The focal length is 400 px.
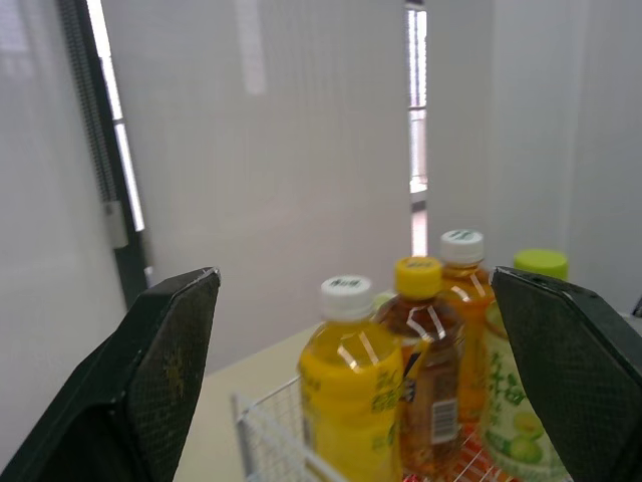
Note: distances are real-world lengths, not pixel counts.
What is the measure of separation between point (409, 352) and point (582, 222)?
0.825m

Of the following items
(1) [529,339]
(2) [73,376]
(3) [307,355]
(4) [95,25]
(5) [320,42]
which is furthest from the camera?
(5) [320,42]

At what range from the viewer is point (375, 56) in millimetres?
882

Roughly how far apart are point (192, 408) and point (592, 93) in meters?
1.014

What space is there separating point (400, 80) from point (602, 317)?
97.5 centimetres

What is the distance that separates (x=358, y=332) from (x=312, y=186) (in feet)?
2.068

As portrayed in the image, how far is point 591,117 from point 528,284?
95.3 centimetres

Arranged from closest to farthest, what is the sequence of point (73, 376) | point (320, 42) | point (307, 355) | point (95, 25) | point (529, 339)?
point (73, 376) → point (529, 339) → point (307, 355) → point (95, 25) → point (320, 42)

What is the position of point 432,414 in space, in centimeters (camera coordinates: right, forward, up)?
(7.2, 25.8, -11.2)

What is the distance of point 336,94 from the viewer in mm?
836

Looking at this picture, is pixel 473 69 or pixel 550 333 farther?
pixel 473 69

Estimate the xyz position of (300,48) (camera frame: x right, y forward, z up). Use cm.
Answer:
(-4.2, 77.3, 38.2)

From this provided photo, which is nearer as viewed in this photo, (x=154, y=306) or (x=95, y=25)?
(x=154, y=306)

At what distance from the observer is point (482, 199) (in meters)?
0.895

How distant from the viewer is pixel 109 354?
6.2cm

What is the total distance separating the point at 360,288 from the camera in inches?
9.54

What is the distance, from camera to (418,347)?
0.244 meters

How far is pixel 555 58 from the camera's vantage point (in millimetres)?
823

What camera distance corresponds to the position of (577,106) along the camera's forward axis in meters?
0.847

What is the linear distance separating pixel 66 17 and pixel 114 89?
10.2 cm

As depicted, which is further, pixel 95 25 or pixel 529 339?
pixel 95 25

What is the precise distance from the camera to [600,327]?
0.212 feet

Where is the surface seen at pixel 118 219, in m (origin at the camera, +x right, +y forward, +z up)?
(-0.323, 0.627, 0.038)
